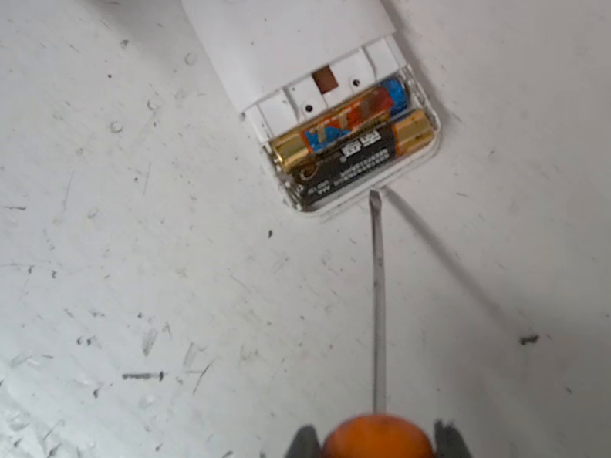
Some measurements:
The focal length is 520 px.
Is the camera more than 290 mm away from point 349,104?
no
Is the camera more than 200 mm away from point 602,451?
no
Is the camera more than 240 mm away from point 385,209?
no
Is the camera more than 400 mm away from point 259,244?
no
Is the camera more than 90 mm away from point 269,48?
yes
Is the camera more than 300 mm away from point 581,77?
no
